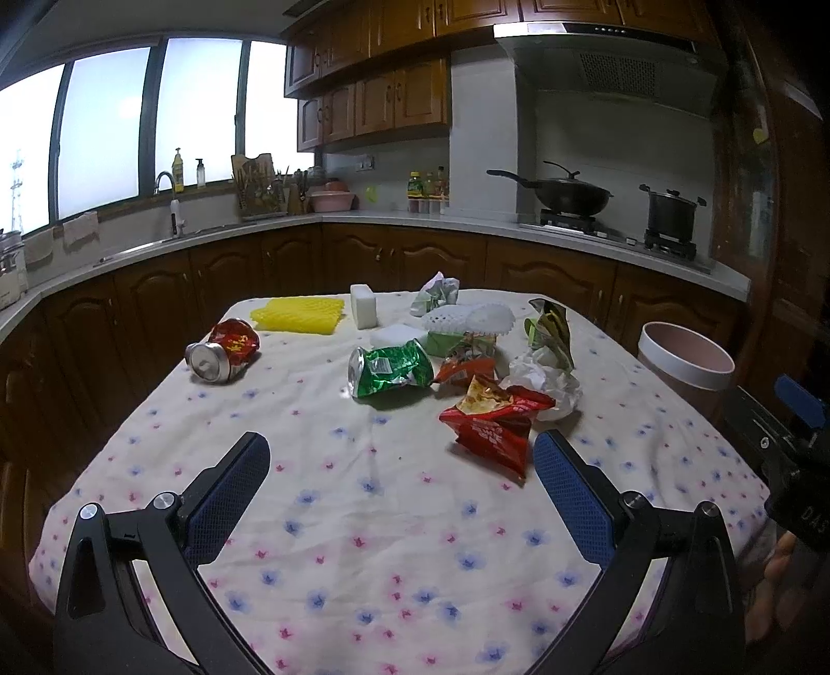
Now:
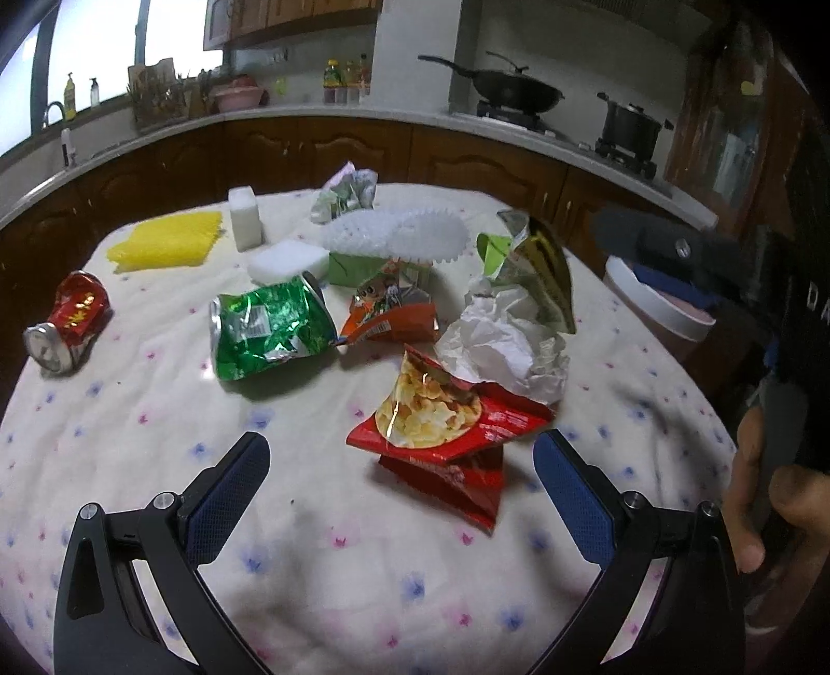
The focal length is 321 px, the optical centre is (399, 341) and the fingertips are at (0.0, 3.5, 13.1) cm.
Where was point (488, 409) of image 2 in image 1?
[517, 400]
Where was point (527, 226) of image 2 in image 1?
[543, 306]
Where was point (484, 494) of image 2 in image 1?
[515, 450]
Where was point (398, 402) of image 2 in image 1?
[469, 397]
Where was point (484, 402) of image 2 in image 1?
[515, 398]
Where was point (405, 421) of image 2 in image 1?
[472, 404]
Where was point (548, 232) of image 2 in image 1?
[556, 310]
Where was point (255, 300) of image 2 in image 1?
[381, 354]
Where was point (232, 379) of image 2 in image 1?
[367, 393]
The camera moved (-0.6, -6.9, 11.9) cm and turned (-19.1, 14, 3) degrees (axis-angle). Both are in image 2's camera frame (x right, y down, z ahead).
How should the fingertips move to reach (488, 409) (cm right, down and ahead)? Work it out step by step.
Same point in image 1: (517, 400)
Lens distortion: small
Corrected for the turn = (517, 400) rotated by (19.1, -14, -3) degrees = (433, 287)
Shift in y = 287 - 409 = -122 px
Pixels from centre = 287 - 341 = -54 px
Depth = (focal length * move down - pixels from centre * move ahead) / shift = (321 * (-6.9) - (-54) * 11.9) / (-122) = (-2214.9 - (-642.6)) / (-122) = -1572.3 / (-122) = 12.9 cm
Right of the camera = (x - centre x) * depth / focal length = (488 - 399) * 12.9 / 321 = 3.6 cm
Down from the camera = (y - centre y) * depth / focal length = (409 - 341) * 12.9 / 321 = 2.7 cm
Offset = (right, down, depth) - fingertips = (3.6, 2.7, 12.9) - (0.0, 3.5, 13.1) = (3.6, -0.8, -0.2) cm
Is that point where the fingertips would close? maybe
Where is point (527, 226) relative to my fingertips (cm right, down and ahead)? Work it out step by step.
Same point in image 1: (543, 306)
Lens distortion: too large to triangulate
Estimated depth: about 15.4 cm
Right of the camera: about 6.8 cm
Down from the camera: about -6.2 cm
Offset = (right, down, depth) - fingertips = (6.8, -6.2, 15.4) - (0.0, 3.5, 13.1) = (6.8, -9.7, 2.3) cm
Is that point where the fingertips would close? no
